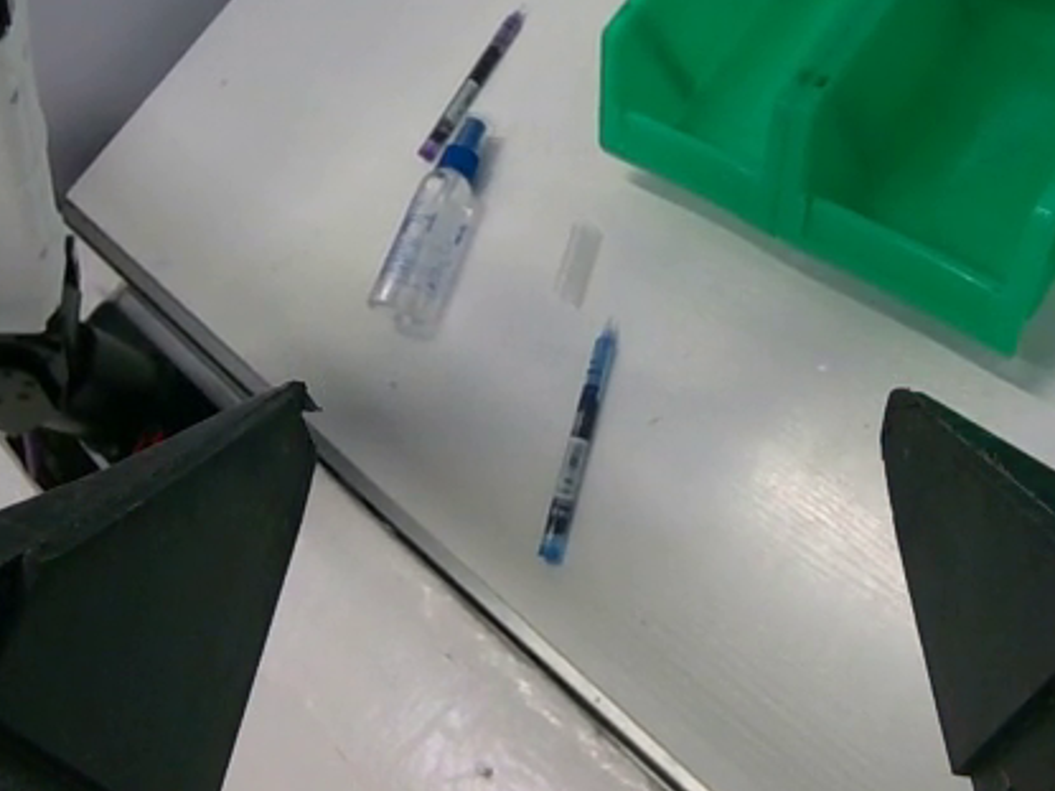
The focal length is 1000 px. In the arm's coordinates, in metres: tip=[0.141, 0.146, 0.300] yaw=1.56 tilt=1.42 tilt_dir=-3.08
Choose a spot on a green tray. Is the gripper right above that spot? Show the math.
Green tray: at (906, 49)
Where the gripper would land: (933, 687)
Offset right in the image ≈ 0.034 m (as if seen from straight overhead; perspective puts the point's pixel left of the landing spot)
Offset up in the image ≈ 0.259 m
Image right, in the arm's axes = (cos(yaw), sin(yaw)) = (cos(1.56), sin(1.56)) = (0.011, 1.000)
Image up, in the arm's axes = (-sin(yaw), cos(yaw)) = (-1.000, 0.011)
Move = offset right × image right + offset up × image up = 0.034 × (0.011, 1.000) + 0.259 × (-1.000, 0.011) = (-0.259, 0.037) m
New position = tip + move = (0.141, 0.146) + (-0.259, 0.037) = (-0.118, 0.183) m
Distance to move = √((-0.259)² + 0.037²) = 0.262 m
Lined up (within 0.02 m)? 0.262 ≥ 0.02, so no
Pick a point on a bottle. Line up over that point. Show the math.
Bottle: at (438, 227)
Where the gripper would land: (933, 687)
Offset right in the image ≈ -0.241 m
Offset up in the image ≈ 0.259 m
Image right, in the arm's axes = (cos(yaw), sin(yaw)) = (cos(1.56), sin(1.56)) = (0.011, 1.000)
Image up, in the arm's axes = (-sin(yaw), cos(yaw)) = (-1.000, 0.011)
Move = offset right × image right + offset up × image up = -0.241 × (0.011, 1.000) + 0.259 × (-1.000, 0.011) = (-0.262, -0.238) m
New position = tip + move = (0.141, 0.146) + (-0.262, -0.238) = (-0.121, -0.092) m
Distance to move = √((-0.262)² + (-0.238)²) = 0.354 m
Lined up to begin with (within 0.02 m)? 0.354 ≥ 0.02, so no
